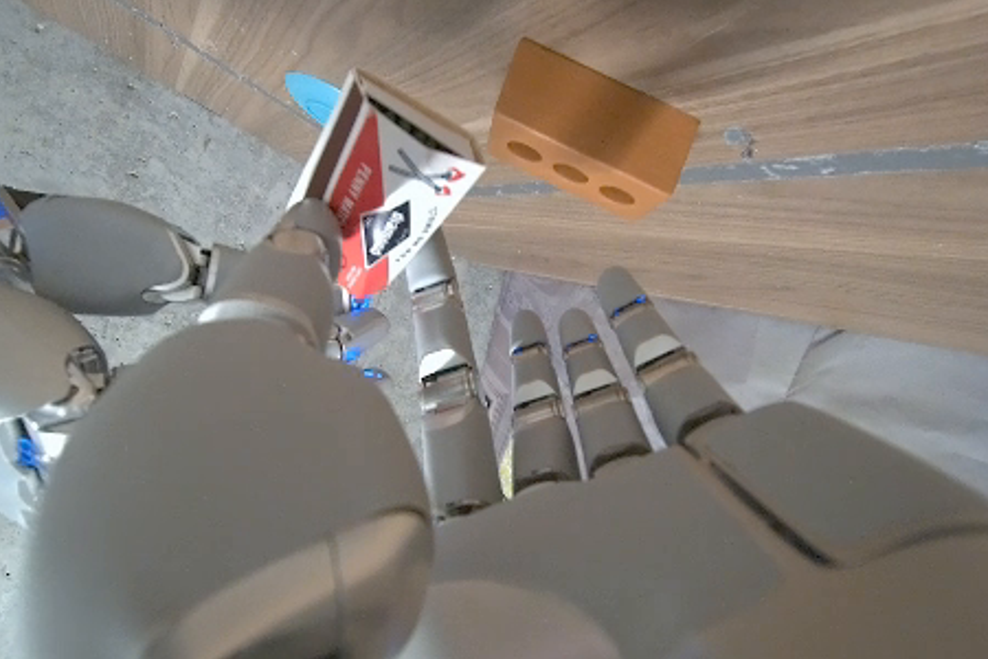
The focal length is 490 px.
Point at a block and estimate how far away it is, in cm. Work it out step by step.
Pixel: (589, 132)
Endpoints: (501, 93), (678, 176)
Span in pixels = sqrt((678 - 501)**2 + (176 - 93)**2) = 195 px
Actual span ~ 9.9 cm
Distance from the camera = focal length * actual span / span in pixels = 490 * 9.9 / 195 = 24.9 cm
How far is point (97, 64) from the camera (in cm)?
61.1
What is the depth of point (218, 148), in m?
0.693
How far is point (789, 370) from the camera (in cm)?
47.2
